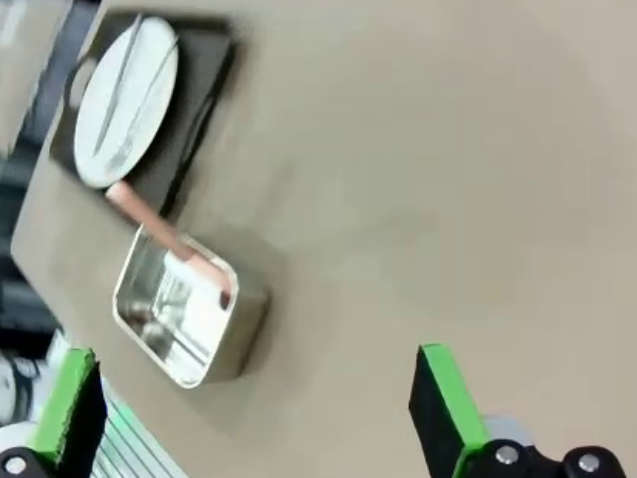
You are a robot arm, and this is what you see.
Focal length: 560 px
[request] Which is closer: the spot at pixel 215,168, the spot at pixel 292,447?
[reply] The spot at pixel 292,447.
[request] Which is closer: the spot at pixel 458,301, the spot at pixel 125,279?
[reply] The spot at pixel 458,301.
[request] Which is closer: the spot at pixel 236,70, the spot at pixel 497,94?
[reply] The spot at pixel 497,94.
[request] Find the real distance, not the image one, between the spot at pixel 236,70 and the spot at pixel 497,94.
[reply] Approx. 330 mm.
[request] How far back from the lens is the spot at pixel 267,159?
[reply] Approx. 576 mm.
